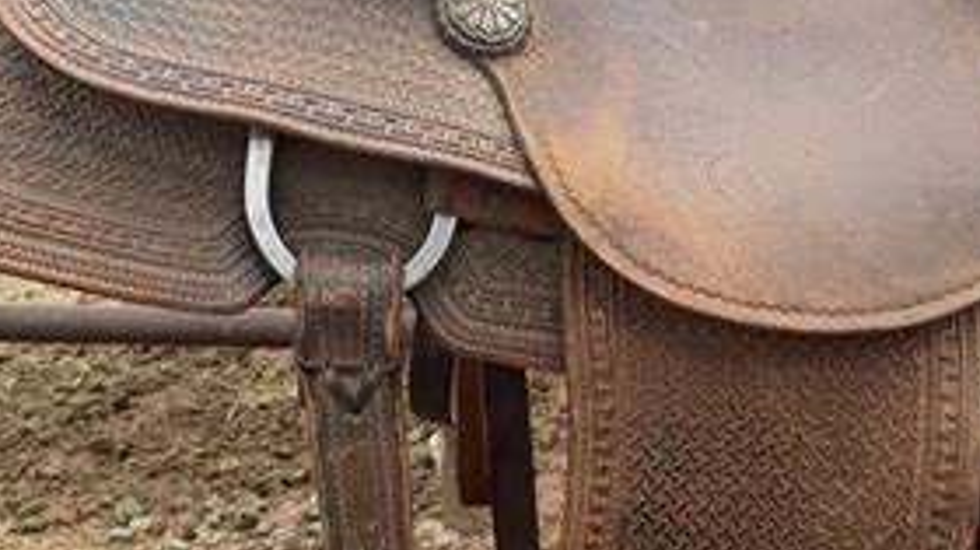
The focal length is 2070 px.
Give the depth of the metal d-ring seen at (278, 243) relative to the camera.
It's about 95.3 centimeters away.
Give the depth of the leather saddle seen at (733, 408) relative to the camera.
It's about 95.2 centimeters away.
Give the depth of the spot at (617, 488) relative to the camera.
It's about 95.5 centimeters away.
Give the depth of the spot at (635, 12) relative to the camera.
It's about 98.0 centimeters away.
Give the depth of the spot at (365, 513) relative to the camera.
It's about 96.6 centimeters away.
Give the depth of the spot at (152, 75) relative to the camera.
It's about 93.4 centimeters away.
